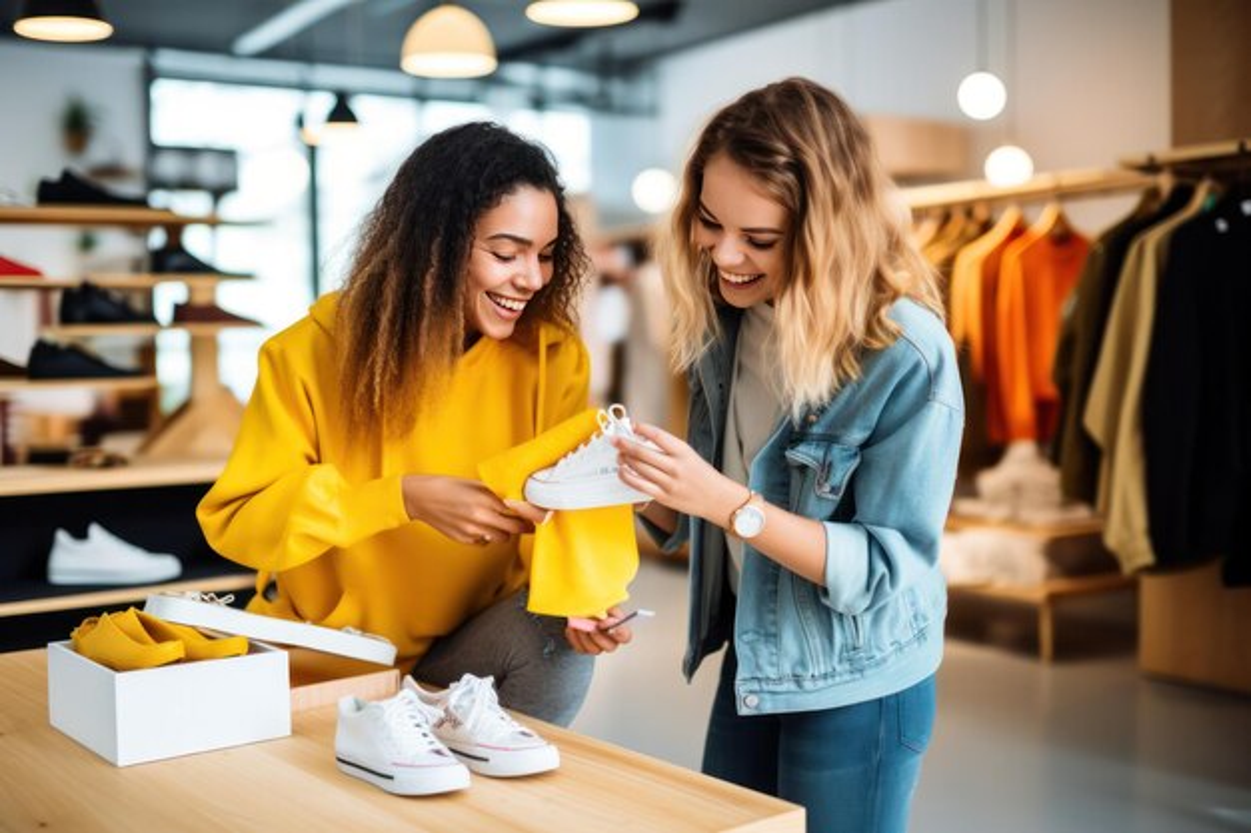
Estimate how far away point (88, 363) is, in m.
4.383
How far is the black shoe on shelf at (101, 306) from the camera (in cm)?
460.9
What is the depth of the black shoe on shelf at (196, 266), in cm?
475.8
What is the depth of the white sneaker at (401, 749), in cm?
171.9
